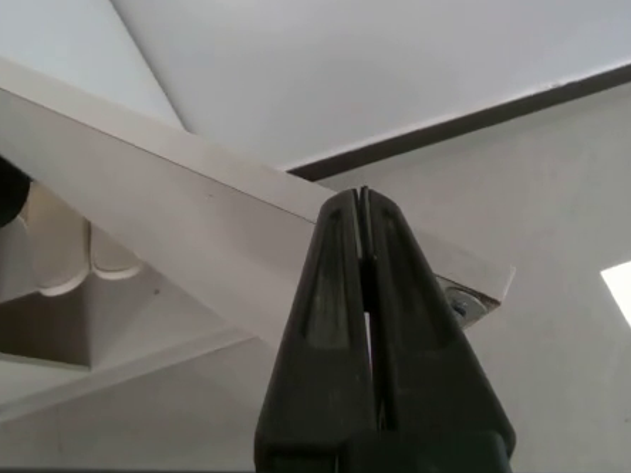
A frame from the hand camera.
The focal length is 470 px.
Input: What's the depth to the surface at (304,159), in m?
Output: About 1.017 m
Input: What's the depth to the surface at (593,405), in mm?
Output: About 802 mm
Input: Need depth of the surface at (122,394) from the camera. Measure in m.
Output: About 0.974 m
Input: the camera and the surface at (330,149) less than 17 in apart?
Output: No
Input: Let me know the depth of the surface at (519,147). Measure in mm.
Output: About 991 mm
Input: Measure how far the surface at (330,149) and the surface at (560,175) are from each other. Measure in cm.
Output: About 49.0 cm
